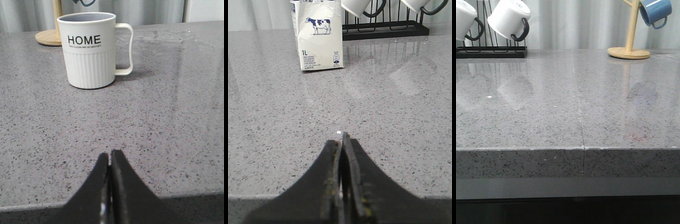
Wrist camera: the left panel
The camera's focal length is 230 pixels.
Q1. How far is the wooden stand at (50, 34) from where the picture was taken in millimetres? Answer in JSON.
A1. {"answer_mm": 596}

Q2. How far is the point at (91, 163) from where the picture was taken in millimetres? Answer in JSON.
A2. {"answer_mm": 201}

Q3. How far is the point at (145, 24) from where the picture was taken in millimetres? Answer in JSON.
A3. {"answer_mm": 726}

Q4. How far is the point at (145, 97) from where the picture was taken in millimetres? Answer in JSON.
A4. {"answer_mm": 305}

Q5. How far is the point at (143, 51) from where the picture was taken in millimetres? Answer in JSON.
A5. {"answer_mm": 486}

Q6. How far is the point at (105, 87) from where the picture was taken in millimetres? Answer in JSON.
A6. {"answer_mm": 338}

